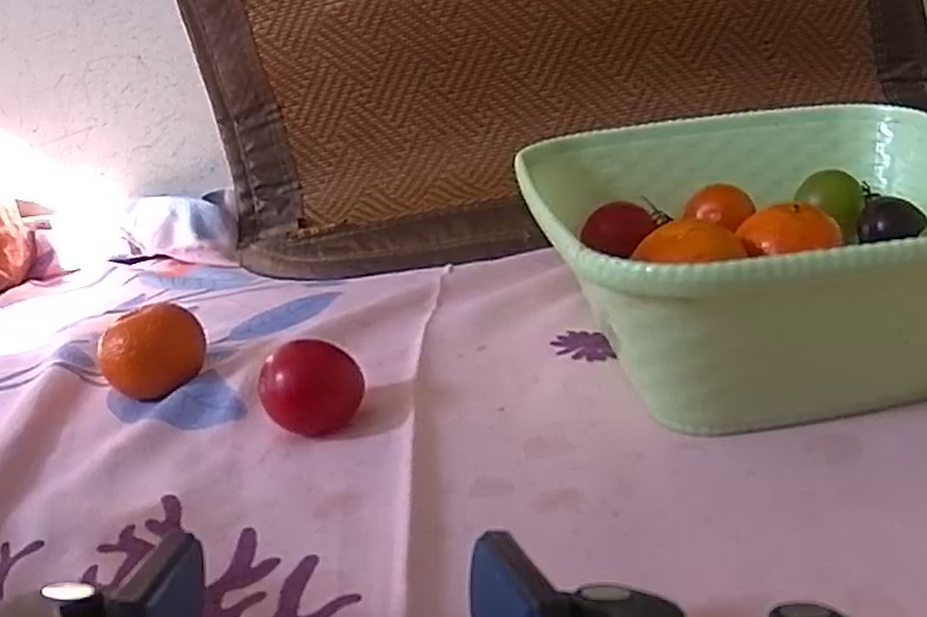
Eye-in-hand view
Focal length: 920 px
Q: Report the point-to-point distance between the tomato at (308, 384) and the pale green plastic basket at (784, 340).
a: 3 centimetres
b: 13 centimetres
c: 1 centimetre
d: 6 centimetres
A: b
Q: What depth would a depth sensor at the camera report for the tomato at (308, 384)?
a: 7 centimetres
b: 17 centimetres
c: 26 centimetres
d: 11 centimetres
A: c
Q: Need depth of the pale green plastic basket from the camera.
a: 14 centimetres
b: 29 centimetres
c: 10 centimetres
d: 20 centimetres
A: d
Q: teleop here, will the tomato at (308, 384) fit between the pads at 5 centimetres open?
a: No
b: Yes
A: b
